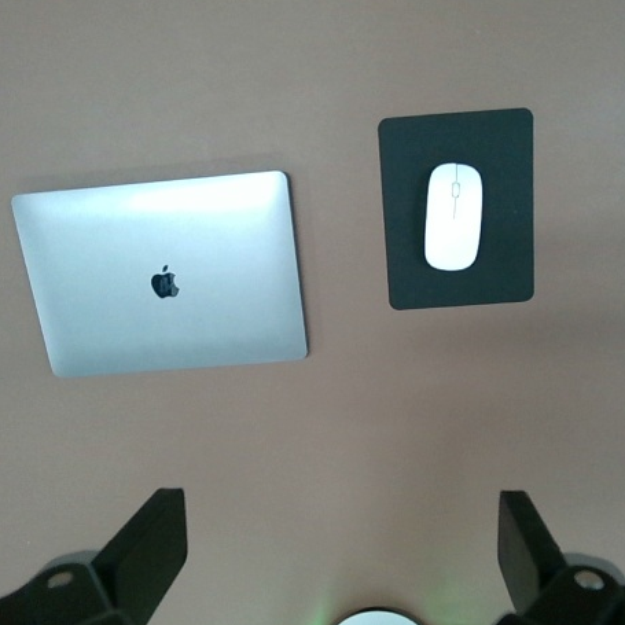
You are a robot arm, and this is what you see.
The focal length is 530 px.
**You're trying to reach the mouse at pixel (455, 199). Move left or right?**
Right, as far as I can tell.

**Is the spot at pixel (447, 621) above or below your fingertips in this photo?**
In the photo, the spot at pixel (447, 621) is below the fingertips.

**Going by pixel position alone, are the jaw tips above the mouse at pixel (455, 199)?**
No.

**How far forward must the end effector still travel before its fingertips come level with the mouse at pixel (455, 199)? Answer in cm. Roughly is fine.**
41 centimeters ahead.

